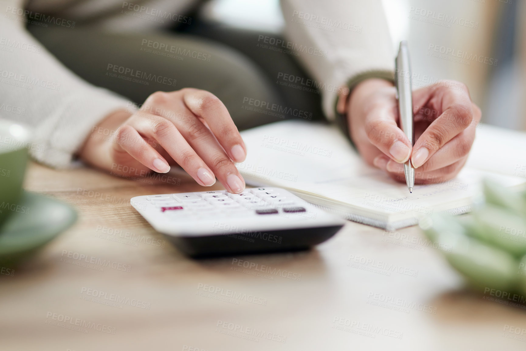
Q: What's the 3D distance the spot at x=398, y=228 to the silver pen at pixel x=405, y=104 in cm? Answer in a sentence.
A: The 3D distance between the spot at x=398, y=228 and the silver pen at pixel x=405, y=104 comes to 13.5 centimetres.
Q: Depth of the silver pen at pixel x=405, y=104 from the viewer in cm? Answer in a sentence.
A: Along the camera's viewing axis, the silver pen at pixel x=405, y=104 is 53.5 centimetres out.
Q: Can you tell how far the spot at x=226, y=226 is from the camera in cm? Answer in a sentence.
A: Measured from the camera, the spot at x=226, y=226 is 39.0 centimetres away.
